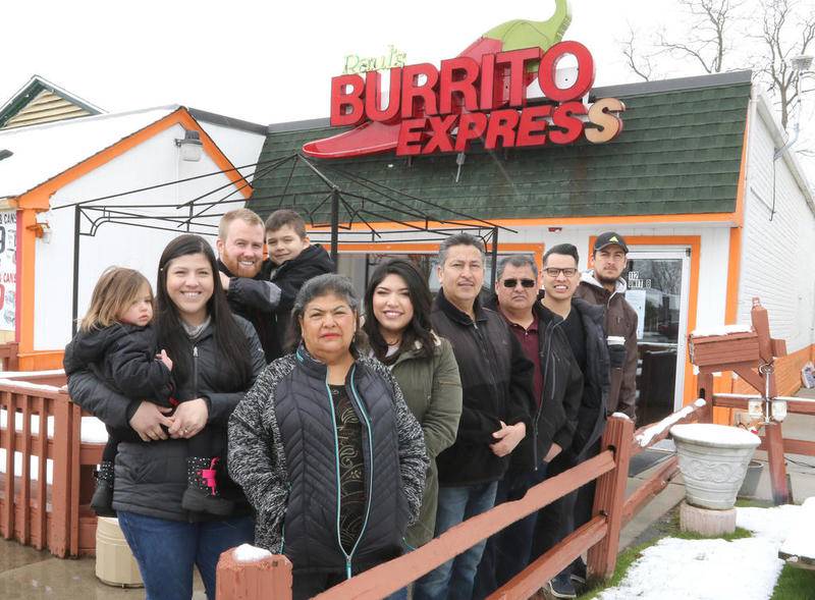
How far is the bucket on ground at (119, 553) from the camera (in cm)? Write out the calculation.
Edge pixels: (116, 518), (116, 587)
Physical size ≈ 35.3 cm
Size in pixels = 587 − 518 = 69 px
Focal length ≈ 680 px
Distance = focal length × physical size ÷ size in pixels = 680 × 35.3 ÷ 69 = 347.9 cm
